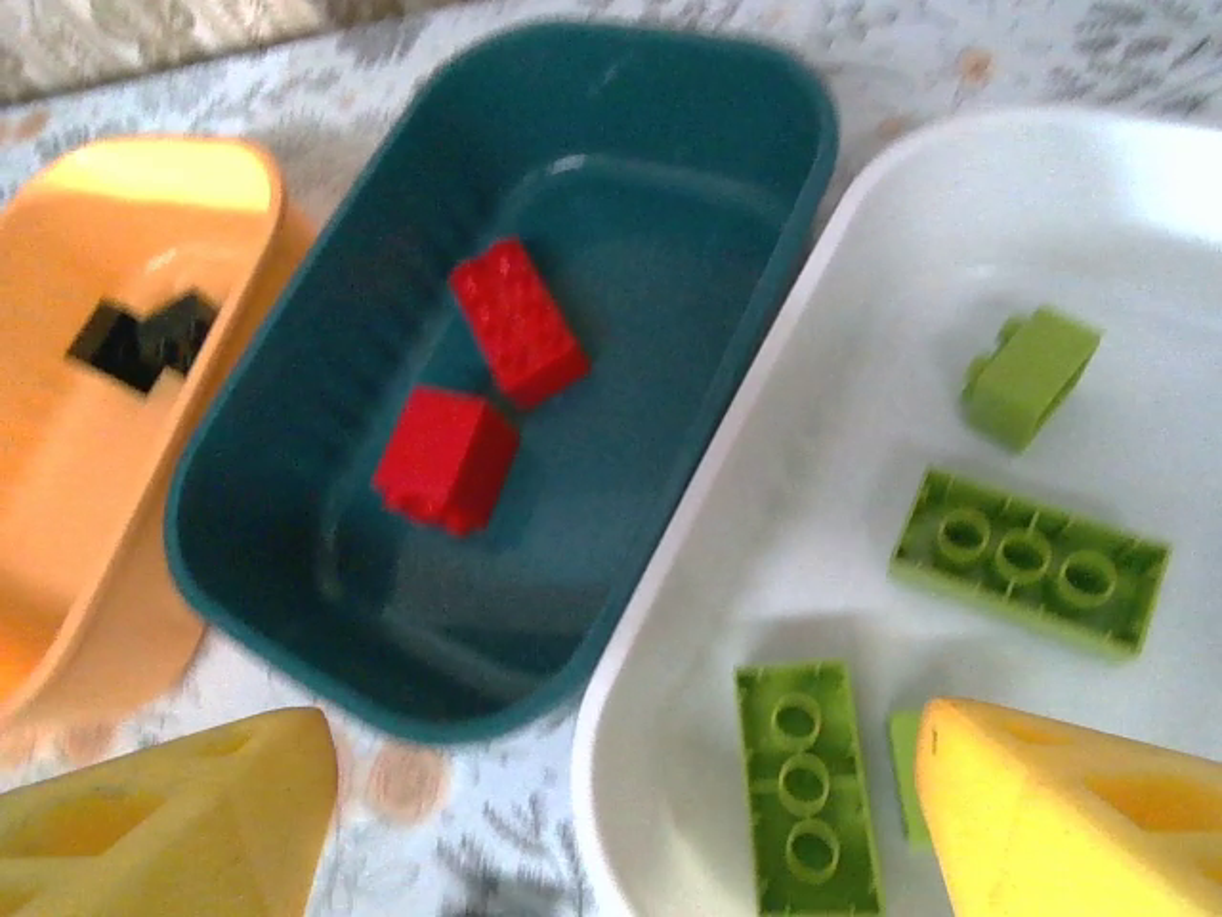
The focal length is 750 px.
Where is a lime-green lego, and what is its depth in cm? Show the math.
Position in the image: (812, 831)
Endpoints: (749, 797), (865, 786)
Span in pixels = sqrt((865 - 749)^2 + (797 - 786)^2) = 117 px
Actual span: about 3.1 cm
Depth = focal length * actual span / span in pixels = 750 * 3.1 / 117 = 19.9 cm
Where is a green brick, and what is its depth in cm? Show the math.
Position in the image: (1062, 574)
Endpoints: (1011, 617), (1048, 506)
Span in pixels = sqrt((1048 - 1011)^2 + (617 - 506)^2) = 117 px
Actual span: about 3.3 cm
Depth = focal length * actual span / span in pixels = 750 * 3.3 / 117 = 21.2 cm
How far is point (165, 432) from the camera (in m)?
0.252
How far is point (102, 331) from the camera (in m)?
0.329
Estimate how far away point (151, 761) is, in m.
0.075
